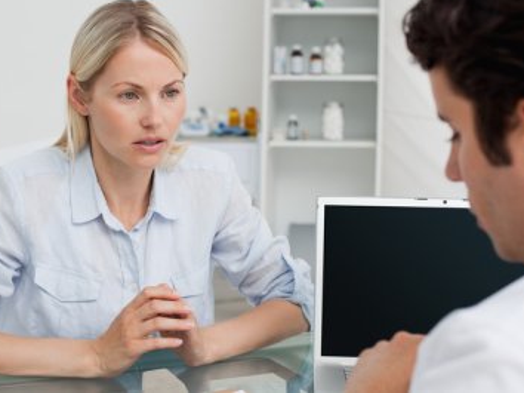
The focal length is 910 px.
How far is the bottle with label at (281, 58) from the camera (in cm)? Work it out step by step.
Opposite edges: (280, 45), (280, 75)
Actual size ≈ 13.5 cm
Size in pixels = 75 - 45 = 30 px
Distance from the camera = focal length * actual size / size in pixels = 910 * 13.5 / 30 = 409.5 cm
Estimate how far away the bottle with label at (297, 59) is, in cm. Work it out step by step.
Opposite edges: (296, 44), (296, 75)
Actual size ≈ 14.1 cm
Size in pixels = 75 - 44 = 31 px
Distance from the camera = focal length * actual size / size in pixels = 910 * 14.1 / 31 = 413.9 cm
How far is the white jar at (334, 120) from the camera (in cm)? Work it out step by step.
Opposite edges: (333, 100), (333, 140)
Actual size ≈ 18.4 cm
Size in pixels = 140 - 100 = 40 px
Distance from the camera = focal length * actual size / size in pixels = 910 * 18.4 / 40 = 418.6 cm
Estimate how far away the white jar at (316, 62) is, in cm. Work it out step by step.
Opposite edges: (315, 46), (315, 74)
Actual size ≈ 13.1 cm
Size in pixels = 74 - 46 = 28 px
Distance from the camera = focal length * actual size / size in pixels = 910 * 13.1 / 28 = 425.8 cm
